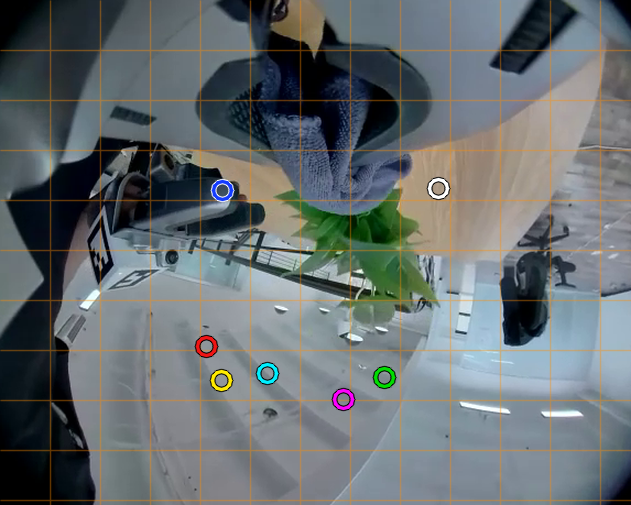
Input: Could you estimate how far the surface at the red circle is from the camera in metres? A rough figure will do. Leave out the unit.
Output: 3.9
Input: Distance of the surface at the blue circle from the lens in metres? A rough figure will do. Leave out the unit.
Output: 0.1
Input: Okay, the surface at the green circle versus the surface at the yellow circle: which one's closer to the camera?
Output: surface at the yellow circle
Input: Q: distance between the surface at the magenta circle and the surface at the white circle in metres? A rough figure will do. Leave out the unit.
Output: 4.6
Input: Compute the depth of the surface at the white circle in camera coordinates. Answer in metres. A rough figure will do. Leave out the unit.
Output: 0.3
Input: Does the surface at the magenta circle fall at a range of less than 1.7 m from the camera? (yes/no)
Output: no
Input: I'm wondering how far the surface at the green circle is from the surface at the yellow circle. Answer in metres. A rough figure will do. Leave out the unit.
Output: 4.3
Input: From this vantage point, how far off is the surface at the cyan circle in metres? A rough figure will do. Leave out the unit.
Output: 3.6
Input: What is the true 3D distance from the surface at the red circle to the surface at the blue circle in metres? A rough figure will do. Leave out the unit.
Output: 5.6
